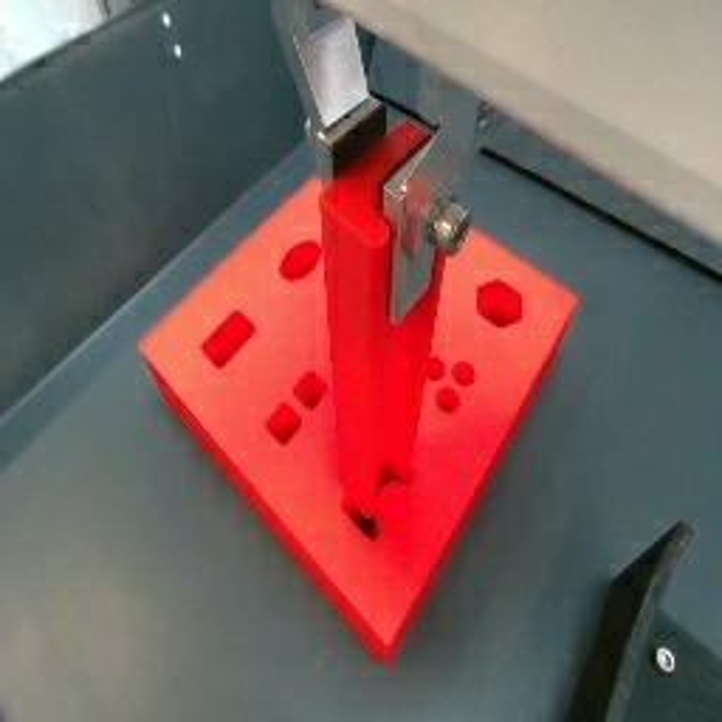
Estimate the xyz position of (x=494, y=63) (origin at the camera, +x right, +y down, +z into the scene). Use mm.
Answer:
(24, -37, 73)

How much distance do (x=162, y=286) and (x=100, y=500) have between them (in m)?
0.158

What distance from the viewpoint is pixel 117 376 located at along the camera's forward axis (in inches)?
14.26

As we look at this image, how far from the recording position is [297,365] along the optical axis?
11.76 inches

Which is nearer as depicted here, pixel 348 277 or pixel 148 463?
pixel 348 277

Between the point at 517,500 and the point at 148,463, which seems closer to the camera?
the point at 517,500

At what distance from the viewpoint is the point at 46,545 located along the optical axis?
0.980 ft

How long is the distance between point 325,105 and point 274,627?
23.6 cm

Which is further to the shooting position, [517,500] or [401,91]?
[401,91]

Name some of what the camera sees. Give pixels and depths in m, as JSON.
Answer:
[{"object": "bar", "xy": [368, 353], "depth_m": 0.151}]

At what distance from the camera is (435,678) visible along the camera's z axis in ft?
0.837

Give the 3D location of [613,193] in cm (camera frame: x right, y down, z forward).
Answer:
(24.8, -12.0, 41.5)

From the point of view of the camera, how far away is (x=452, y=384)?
0.288m

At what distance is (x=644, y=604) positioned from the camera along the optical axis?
0.701 ft

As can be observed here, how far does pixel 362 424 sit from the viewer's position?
0.594 feet

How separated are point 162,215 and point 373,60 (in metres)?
0.295

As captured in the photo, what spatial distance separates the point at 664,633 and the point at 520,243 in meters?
0.260

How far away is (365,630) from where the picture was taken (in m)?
0.240
